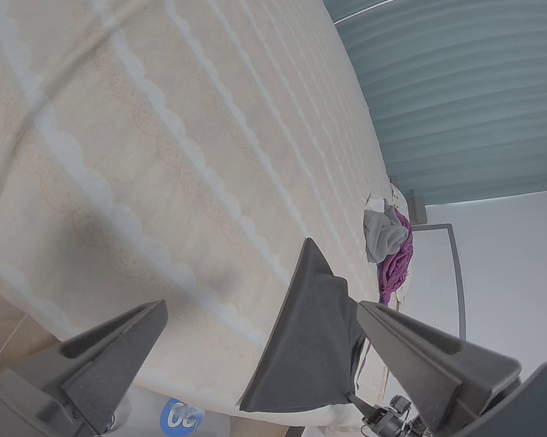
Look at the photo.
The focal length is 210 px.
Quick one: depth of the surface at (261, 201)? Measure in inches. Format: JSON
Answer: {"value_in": 8.7}
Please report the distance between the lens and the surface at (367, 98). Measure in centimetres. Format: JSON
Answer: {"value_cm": 134.4}
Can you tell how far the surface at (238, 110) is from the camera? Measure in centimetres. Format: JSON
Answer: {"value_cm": 20.1}
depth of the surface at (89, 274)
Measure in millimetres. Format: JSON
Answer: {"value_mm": 91}
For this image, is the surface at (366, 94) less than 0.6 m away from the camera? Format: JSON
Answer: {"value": false}
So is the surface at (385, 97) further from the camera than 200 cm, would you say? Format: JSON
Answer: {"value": false}
